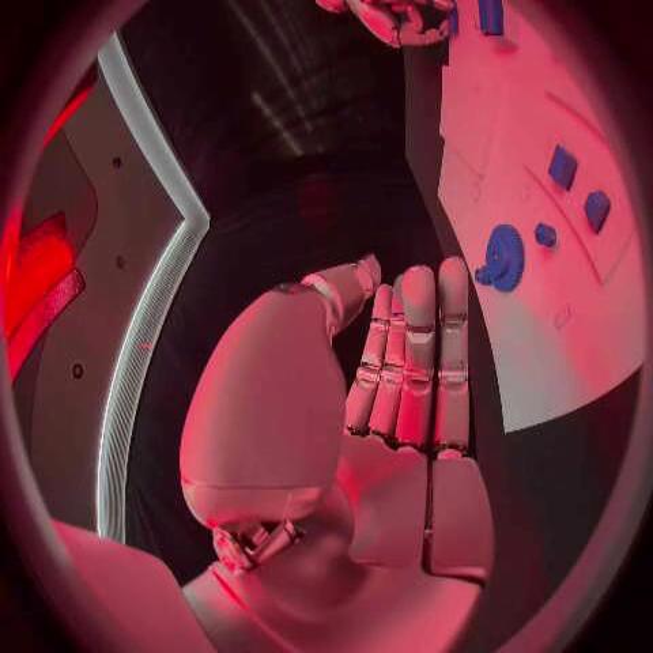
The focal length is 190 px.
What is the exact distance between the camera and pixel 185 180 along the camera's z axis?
1.34 m

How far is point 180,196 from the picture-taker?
1.28 metres

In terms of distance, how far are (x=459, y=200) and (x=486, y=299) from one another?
0.486 ft

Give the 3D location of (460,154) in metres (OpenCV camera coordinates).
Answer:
(0.210, -0.219, 0.200)

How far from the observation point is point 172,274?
1142 millimetres

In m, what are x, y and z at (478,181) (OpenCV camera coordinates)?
(0.204, -0.158, 0.172)

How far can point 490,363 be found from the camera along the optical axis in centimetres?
20.0

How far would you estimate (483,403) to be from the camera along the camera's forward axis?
21.3cm

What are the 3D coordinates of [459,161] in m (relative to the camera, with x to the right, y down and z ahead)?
(0.212, -0.215, 0.209)

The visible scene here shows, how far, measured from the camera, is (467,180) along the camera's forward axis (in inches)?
7.88

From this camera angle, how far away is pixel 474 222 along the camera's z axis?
0.676 feet

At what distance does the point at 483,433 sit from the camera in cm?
20.4

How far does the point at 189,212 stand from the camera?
135.3 cm
